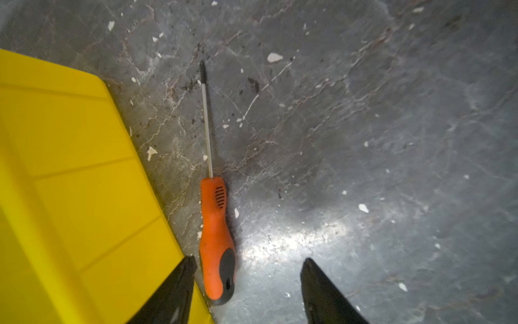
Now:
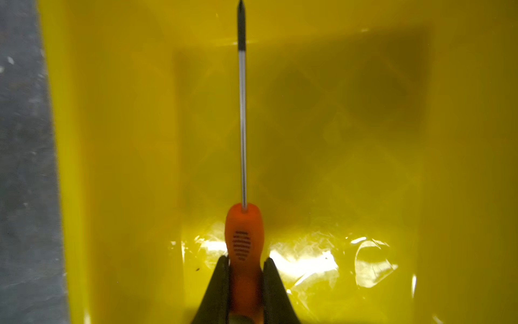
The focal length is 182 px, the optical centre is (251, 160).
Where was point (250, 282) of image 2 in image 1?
on the gripper
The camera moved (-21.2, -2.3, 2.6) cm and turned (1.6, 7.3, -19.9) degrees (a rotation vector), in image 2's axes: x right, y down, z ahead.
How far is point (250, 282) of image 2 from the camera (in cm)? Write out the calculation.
In image 1: it moves with the camera, so can't triangulate
Depth by eye ≈ 7.1 cm
